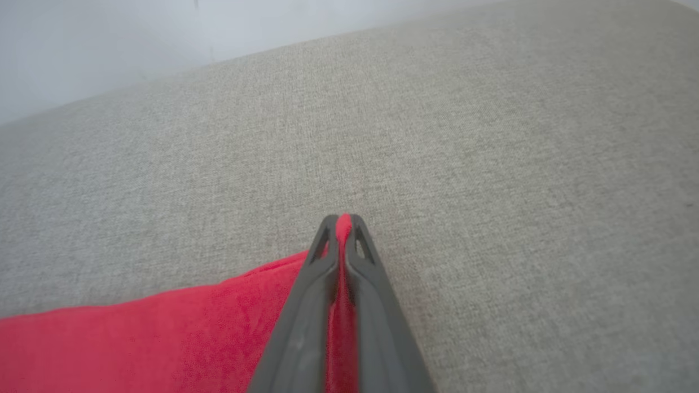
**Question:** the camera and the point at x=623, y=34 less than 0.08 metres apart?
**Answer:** No

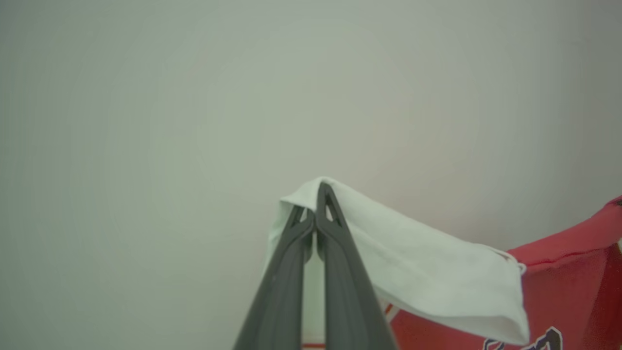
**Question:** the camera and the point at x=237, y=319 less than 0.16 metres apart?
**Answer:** No

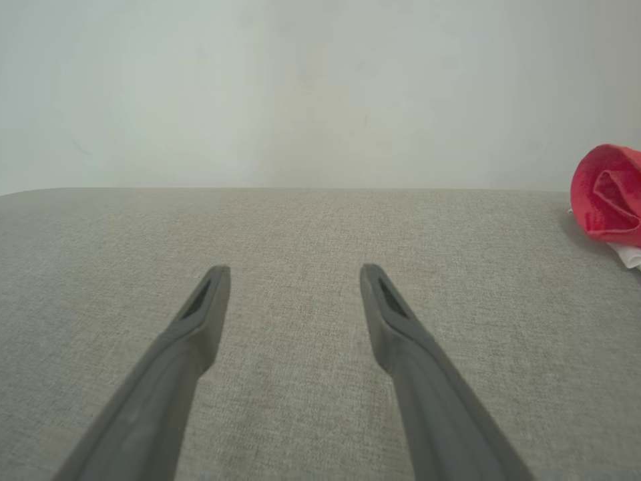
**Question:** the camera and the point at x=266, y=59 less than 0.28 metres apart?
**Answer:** No

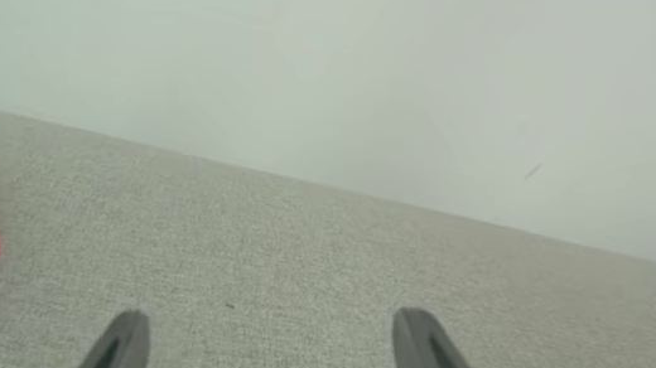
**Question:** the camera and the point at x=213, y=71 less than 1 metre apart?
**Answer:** Yes

